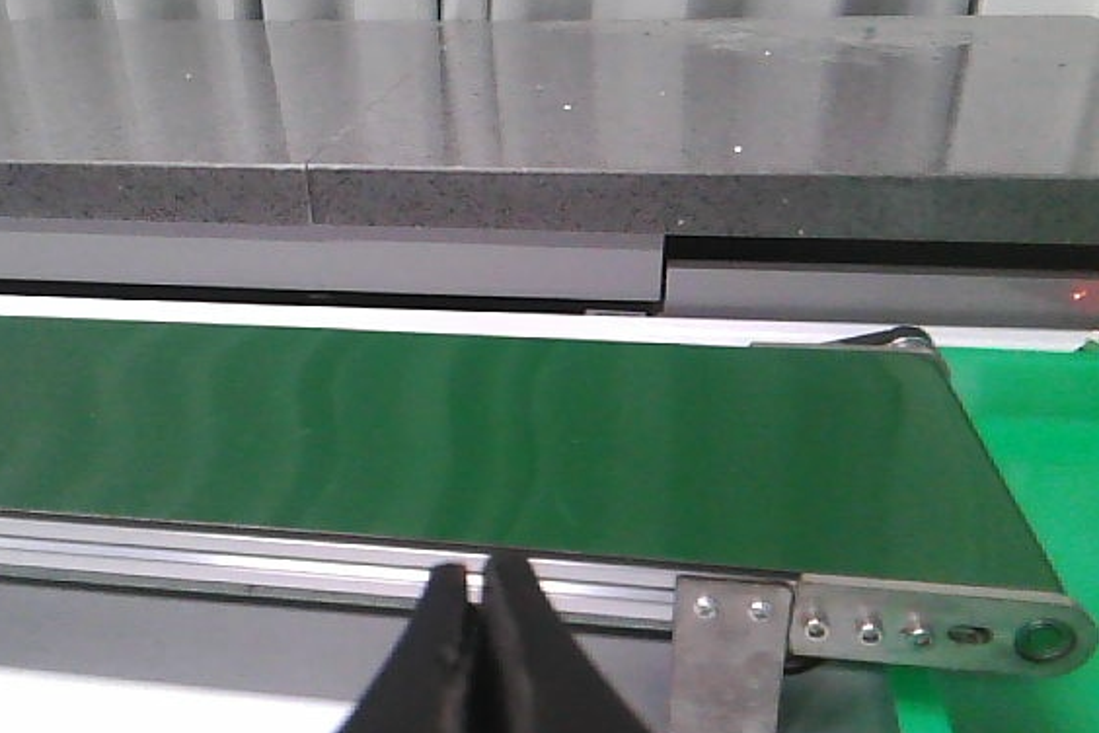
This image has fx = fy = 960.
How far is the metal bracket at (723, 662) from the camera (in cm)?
29.3
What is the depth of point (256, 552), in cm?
31.6
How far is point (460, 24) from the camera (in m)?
1.083
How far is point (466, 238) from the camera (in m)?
0.613
